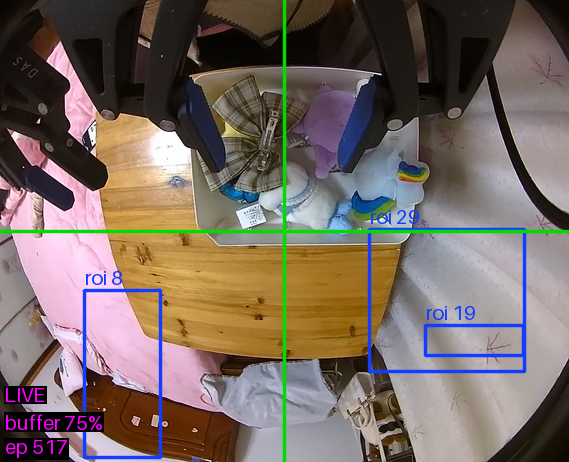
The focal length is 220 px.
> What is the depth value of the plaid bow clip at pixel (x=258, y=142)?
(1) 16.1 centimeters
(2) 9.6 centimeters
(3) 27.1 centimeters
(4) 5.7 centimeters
3
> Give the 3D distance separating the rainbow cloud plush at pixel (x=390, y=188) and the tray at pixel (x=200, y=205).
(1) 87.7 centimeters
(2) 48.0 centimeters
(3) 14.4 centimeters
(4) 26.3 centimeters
4
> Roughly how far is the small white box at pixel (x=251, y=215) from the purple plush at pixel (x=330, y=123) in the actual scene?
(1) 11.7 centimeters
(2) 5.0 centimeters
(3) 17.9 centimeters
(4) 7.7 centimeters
3
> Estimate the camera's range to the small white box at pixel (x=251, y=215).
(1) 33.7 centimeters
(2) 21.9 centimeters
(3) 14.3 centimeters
1
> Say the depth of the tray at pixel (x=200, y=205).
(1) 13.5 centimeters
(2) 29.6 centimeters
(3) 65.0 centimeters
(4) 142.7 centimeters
2
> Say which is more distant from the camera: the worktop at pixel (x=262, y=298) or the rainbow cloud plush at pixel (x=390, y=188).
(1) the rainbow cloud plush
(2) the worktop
2
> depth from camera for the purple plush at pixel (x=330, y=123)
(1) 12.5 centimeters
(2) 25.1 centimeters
2
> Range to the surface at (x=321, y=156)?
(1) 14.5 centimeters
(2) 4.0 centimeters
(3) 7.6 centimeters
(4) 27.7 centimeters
4
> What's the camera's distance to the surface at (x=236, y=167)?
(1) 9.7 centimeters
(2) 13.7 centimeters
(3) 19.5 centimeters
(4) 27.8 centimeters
4
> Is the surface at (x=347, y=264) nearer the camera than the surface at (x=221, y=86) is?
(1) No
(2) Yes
1
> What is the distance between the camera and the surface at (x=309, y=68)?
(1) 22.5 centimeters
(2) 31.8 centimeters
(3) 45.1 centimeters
1
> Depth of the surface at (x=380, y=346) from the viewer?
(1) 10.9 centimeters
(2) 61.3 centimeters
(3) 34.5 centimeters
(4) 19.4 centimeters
2
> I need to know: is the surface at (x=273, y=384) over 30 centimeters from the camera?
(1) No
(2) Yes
2
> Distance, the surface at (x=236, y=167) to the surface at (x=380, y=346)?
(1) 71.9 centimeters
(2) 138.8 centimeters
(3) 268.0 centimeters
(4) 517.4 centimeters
1
